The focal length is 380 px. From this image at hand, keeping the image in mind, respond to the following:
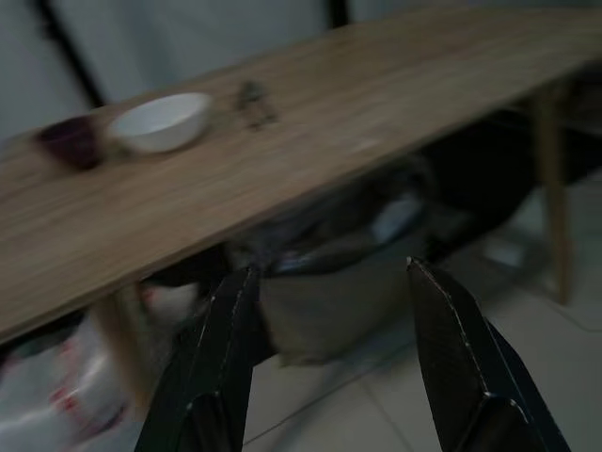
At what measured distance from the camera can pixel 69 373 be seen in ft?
2.96

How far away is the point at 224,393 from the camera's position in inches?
2.65

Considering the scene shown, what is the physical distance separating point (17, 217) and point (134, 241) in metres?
0.23

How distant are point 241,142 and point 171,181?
118 mm

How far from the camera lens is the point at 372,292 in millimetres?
897

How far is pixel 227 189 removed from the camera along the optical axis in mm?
487

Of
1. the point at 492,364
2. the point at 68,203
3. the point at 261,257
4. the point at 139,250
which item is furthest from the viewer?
the point at 261,257

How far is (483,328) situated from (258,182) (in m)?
0.43

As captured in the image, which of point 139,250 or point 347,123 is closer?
point 139,250

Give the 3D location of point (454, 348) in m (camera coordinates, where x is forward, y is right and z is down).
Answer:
(0.080, 0.031, 0.026)

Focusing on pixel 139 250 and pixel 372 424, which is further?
pixel 372 424

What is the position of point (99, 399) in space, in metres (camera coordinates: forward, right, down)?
(0.886, -0.476, 0.405)

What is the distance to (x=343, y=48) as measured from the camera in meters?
0.86

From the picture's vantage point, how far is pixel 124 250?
17.20 inches

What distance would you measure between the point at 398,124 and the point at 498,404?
507 millimetres

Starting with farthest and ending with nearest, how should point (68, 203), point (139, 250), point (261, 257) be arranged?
point (261, 257) > point (68, 203) > point (139, 250)

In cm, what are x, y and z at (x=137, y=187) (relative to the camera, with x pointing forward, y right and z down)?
(53.4, -23.2, -5.1)

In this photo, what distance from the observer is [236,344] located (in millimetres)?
77

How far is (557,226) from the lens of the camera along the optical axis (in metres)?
0.90

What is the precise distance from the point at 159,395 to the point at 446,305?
0.06m

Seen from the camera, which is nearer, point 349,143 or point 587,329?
point 349,143

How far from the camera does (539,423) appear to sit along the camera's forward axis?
6.2cm

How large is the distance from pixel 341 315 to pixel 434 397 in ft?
2.78
